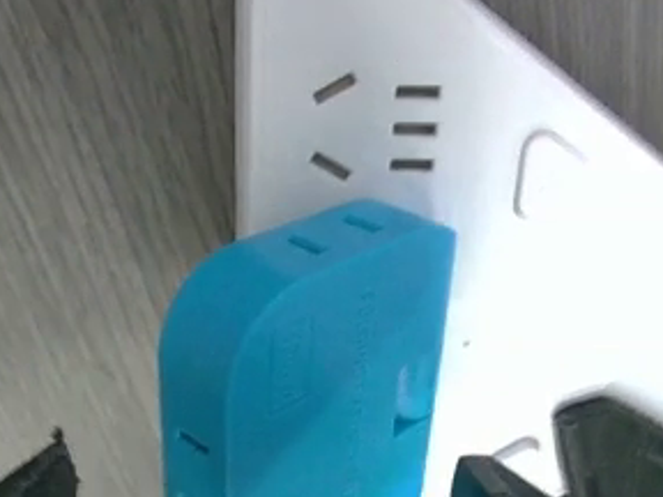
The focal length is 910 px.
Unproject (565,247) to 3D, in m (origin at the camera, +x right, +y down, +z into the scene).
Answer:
(0.042, 0.000, 0.167)

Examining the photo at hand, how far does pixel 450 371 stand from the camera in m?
0.17

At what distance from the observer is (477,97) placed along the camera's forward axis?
0.500 feet

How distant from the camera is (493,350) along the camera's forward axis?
0.574 feet

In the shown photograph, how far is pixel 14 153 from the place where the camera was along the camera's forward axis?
0.18 meters

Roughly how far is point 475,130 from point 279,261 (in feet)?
0.14

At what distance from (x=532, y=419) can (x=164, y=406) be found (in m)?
0.09

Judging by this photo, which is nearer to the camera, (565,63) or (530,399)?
(530,399)

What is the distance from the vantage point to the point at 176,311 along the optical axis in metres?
0.13

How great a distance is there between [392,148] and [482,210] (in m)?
0.02

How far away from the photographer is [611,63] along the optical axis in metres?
0.21

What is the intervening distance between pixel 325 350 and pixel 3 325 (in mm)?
93

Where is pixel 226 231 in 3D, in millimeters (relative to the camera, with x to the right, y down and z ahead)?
(-24, -3, 203)

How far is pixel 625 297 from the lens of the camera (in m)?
0.17

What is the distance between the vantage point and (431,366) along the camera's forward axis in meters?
0.16

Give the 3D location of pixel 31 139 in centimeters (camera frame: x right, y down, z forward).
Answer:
(-6.1, -2.2, 18.3)

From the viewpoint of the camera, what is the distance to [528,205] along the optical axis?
0.16 m

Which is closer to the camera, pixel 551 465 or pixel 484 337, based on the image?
pixel 484 337

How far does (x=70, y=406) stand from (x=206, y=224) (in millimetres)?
54
